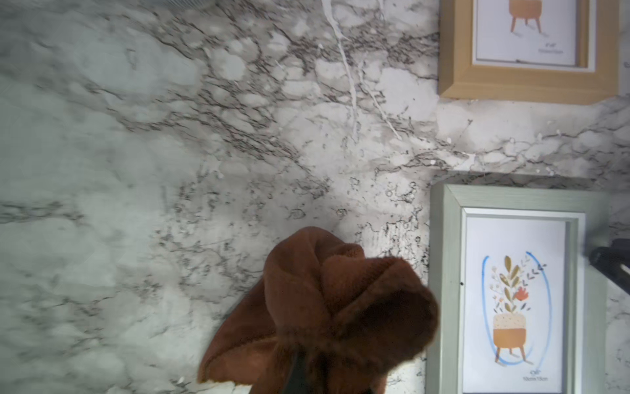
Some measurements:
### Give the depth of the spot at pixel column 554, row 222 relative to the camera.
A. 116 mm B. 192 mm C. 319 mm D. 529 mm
B. 192 mm

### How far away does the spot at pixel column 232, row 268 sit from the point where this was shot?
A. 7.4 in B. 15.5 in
A. 7.4 in

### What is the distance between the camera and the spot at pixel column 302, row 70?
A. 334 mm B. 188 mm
B. 188 mm

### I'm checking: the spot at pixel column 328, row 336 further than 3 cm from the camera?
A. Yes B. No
A. Yes

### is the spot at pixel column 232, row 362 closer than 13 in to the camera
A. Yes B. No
A. Yes

